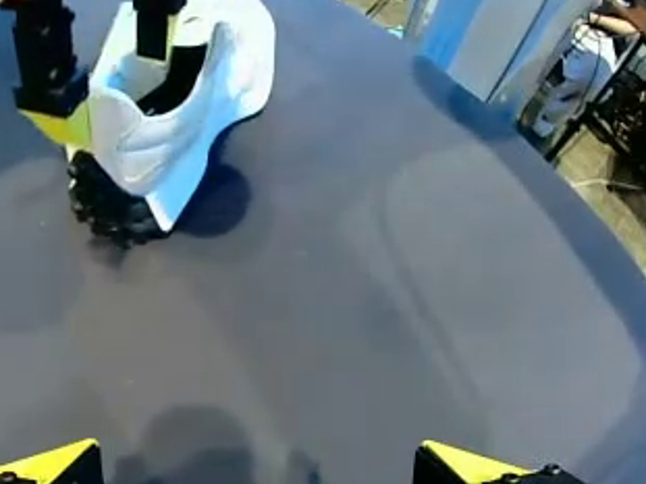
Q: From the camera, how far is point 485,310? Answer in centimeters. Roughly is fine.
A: 34 cm.
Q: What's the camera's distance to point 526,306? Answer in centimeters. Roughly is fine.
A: 35 cm.
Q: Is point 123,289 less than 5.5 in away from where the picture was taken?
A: No.
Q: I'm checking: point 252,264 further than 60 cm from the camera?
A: No.
